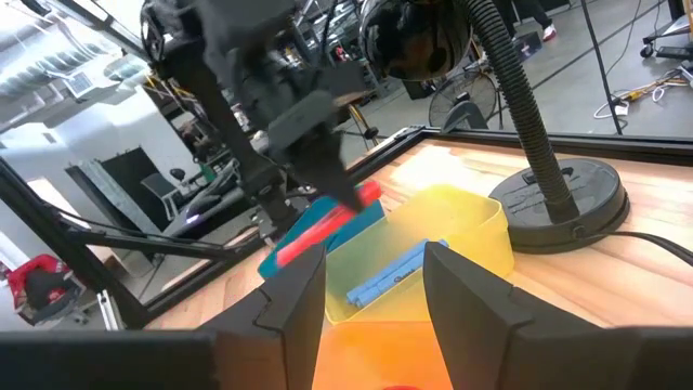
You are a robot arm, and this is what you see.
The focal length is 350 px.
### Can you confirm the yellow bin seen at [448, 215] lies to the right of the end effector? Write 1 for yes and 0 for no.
1

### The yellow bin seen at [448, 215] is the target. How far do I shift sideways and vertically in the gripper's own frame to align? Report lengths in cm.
To line the gripper up with the yellow bin seen at [448, 215] in its own frame, it should move 11.5 centimetres right and 11.2 centimetres down.

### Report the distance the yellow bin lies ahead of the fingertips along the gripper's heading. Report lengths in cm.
Moving straight along its axis, the tool tip reaches the level of the yellow bin after 29.2 centimetres.

